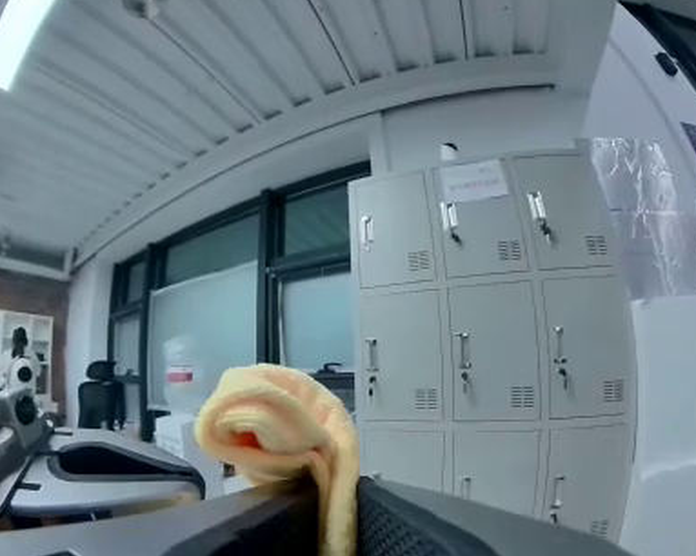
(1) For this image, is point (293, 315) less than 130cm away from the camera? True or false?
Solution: False
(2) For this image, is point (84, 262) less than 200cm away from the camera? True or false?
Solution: False
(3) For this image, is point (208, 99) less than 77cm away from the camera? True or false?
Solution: False
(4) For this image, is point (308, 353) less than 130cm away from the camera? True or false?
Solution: False
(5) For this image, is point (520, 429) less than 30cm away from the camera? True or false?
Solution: False
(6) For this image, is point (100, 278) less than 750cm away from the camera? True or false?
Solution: True
